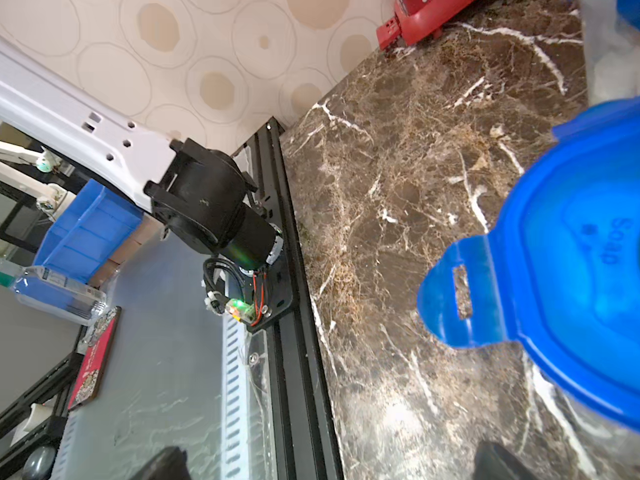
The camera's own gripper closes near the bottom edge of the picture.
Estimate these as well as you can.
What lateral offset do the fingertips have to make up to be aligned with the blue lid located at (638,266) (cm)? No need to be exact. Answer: Should be 7 centimetres to the right.
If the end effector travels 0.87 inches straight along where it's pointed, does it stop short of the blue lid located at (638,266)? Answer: No
